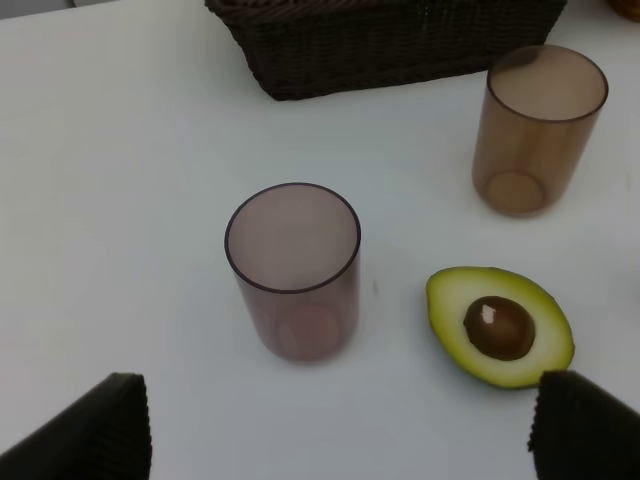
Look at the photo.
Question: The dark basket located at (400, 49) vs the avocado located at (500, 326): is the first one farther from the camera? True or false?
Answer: True.

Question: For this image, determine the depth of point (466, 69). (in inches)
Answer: 20.5

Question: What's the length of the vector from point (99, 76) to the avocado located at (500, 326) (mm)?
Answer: 416

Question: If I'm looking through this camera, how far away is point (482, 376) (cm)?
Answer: 34.3

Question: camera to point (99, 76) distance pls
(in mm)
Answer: 554

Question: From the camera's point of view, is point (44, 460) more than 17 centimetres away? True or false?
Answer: False.

